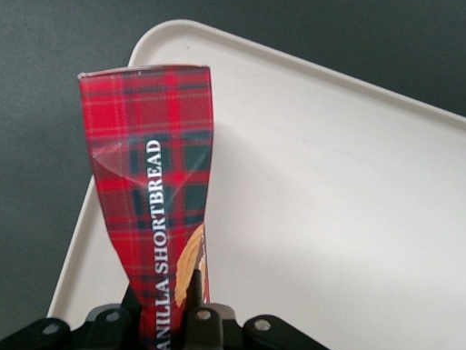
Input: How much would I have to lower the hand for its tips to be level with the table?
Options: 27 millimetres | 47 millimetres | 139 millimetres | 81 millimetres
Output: 81 millimetres
